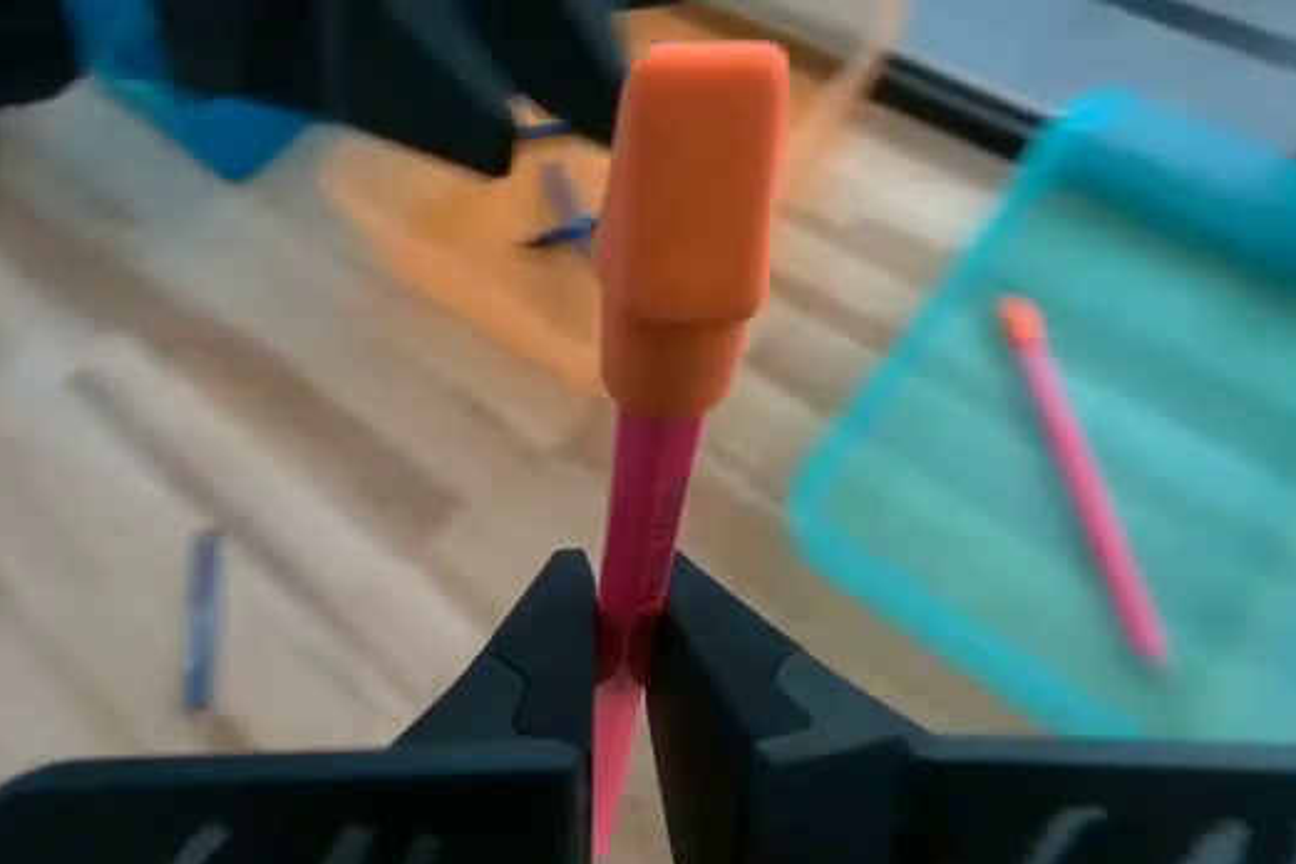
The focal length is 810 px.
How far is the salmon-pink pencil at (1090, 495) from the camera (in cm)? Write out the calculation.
Actual span ≈ 17.9 cm
Edges: (1012, 295), (1157, 665)
Apparent span = sqrt((1157 - 1012)^2 + (665 - 295)^2) = 397 px
Distance from the camera = focal length * actual span / apparent span = 810 * 17.9 / 397 = 36.5 cm
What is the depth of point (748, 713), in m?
0.064
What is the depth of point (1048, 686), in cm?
33.1
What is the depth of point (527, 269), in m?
0.443
